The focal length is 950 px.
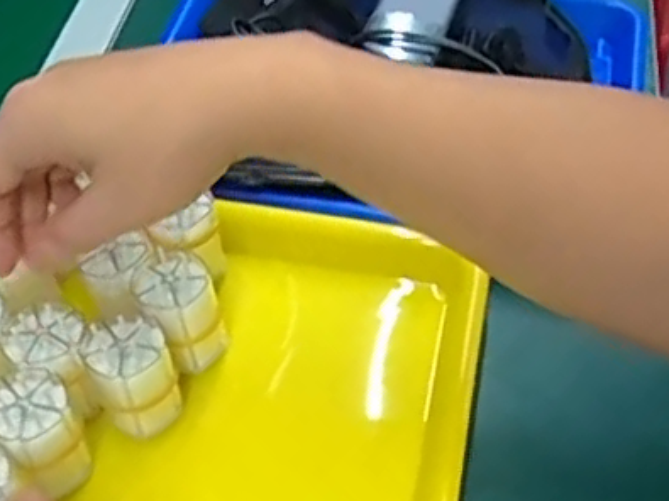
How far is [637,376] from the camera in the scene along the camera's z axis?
50.3 centimetres

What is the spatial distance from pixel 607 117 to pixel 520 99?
3.5cm

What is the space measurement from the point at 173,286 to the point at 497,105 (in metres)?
0.193

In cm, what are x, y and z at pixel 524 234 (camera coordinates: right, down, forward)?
(8.0, -0.7, 40.0)

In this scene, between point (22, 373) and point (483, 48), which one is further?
point (483, 48)

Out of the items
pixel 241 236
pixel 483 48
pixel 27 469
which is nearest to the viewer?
pixel 27 469

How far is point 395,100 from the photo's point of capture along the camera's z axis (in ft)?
1.249

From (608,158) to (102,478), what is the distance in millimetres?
296

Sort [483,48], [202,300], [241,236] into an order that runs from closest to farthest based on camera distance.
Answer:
1. [202,300]
2. [241,236]
3. [483,48]

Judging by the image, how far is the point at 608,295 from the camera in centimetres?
39.5

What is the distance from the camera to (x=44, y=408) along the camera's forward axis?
1.435 ft

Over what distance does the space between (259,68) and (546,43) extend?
35.2cm

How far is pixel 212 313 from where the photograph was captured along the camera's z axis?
0.498m

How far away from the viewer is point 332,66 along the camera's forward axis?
1.241 ft

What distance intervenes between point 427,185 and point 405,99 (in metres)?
0.040

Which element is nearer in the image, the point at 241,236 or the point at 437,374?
the point at 437,374

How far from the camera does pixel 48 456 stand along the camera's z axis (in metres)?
0.441

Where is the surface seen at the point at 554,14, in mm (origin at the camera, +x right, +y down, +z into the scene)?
(154, -165, 660)

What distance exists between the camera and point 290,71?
37.3 cm

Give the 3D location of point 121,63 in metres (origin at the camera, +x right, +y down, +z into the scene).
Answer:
(-0.087, -0.077, 0.393)

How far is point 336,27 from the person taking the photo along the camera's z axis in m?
0.693

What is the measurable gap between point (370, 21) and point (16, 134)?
0.325 m

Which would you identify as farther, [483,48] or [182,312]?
[483,48]
